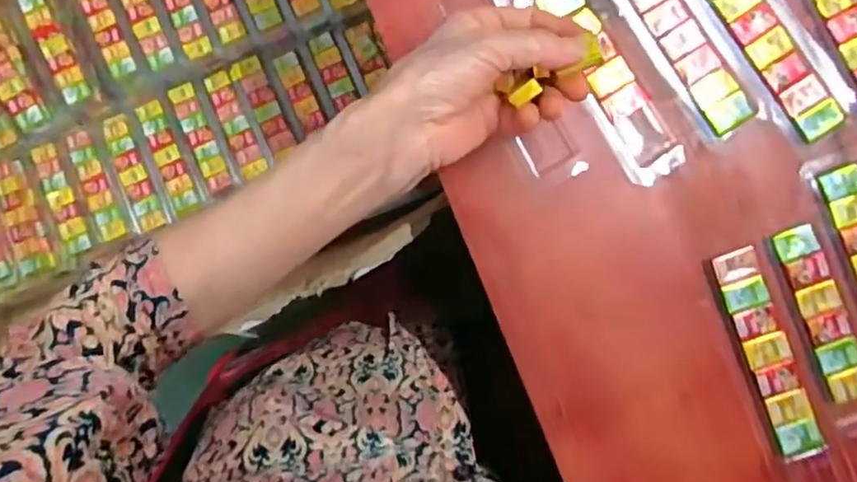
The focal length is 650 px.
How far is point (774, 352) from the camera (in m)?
0.373
